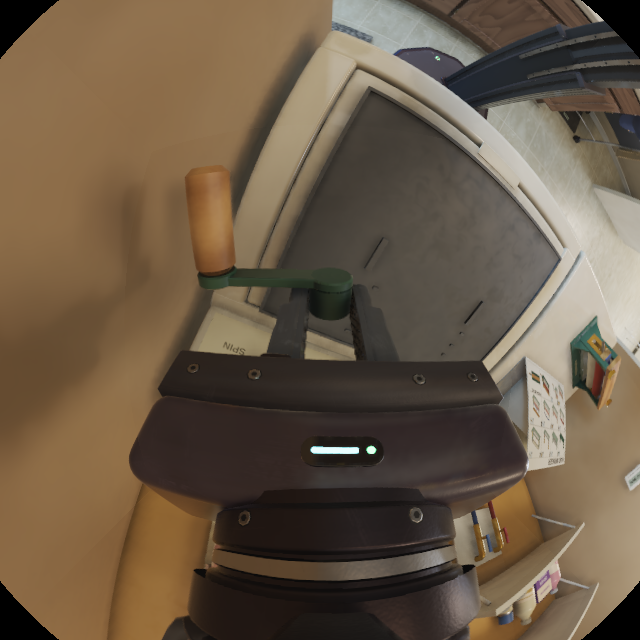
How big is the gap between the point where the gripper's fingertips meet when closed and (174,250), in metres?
0.21

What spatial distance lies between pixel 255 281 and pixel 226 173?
2.55 inches

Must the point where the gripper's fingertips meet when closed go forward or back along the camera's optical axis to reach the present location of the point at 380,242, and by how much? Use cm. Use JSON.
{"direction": "forward", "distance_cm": 19.0}

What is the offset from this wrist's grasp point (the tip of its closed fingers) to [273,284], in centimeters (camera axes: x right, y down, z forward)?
(-3.3, -0.5, -2.1)

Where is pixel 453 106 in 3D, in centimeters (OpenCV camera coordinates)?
(19.8, -31.7, 23.4)

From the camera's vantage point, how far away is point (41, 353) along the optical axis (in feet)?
0.27

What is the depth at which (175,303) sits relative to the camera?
32.7 cm

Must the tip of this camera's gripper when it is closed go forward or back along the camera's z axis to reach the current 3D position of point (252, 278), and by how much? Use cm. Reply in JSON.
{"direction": "back", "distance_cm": 2.3}

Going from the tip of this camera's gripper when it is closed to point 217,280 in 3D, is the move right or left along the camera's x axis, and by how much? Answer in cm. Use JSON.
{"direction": "left", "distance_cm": 6.6}

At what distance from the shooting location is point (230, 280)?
0.462 feet

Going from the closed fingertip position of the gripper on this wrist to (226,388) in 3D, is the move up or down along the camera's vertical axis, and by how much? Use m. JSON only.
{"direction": "down", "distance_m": 0.035}

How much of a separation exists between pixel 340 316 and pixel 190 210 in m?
0.11

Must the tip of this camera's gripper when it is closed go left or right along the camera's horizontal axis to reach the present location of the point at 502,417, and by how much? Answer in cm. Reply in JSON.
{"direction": "right", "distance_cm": 4.8}

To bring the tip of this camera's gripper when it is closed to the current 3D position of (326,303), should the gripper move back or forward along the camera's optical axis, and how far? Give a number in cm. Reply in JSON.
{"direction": "back", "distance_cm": 2.0}

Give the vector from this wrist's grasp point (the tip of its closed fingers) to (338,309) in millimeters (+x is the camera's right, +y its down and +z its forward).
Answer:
(4, 9, -17)

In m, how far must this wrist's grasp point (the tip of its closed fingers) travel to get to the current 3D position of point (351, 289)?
0.02

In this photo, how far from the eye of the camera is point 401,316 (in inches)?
17.06

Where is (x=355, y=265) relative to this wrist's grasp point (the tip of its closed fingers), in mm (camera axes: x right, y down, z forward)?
(49, -70, 218)

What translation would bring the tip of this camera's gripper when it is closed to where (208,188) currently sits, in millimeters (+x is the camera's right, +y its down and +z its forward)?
(-64, -52, -56)
